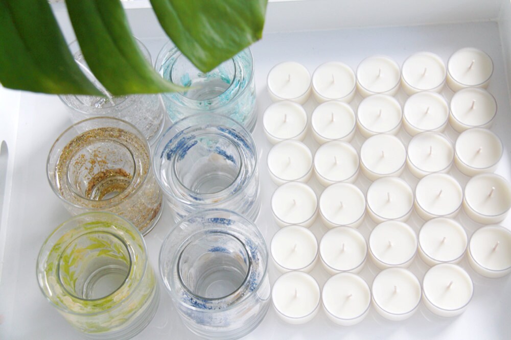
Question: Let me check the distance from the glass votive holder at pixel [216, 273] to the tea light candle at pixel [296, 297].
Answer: Roughly 2.6 inches.

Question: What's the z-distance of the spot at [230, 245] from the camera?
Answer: Roughly 28.0 inches.

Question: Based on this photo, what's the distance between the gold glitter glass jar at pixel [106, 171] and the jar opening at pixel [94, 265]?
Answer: Roughly 3.1 inches.

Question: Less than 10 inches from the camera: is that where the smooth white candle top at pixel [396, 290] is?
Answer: Nope.

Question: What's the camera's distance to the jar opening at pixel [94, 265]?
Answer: Roughly 28.4 inches.

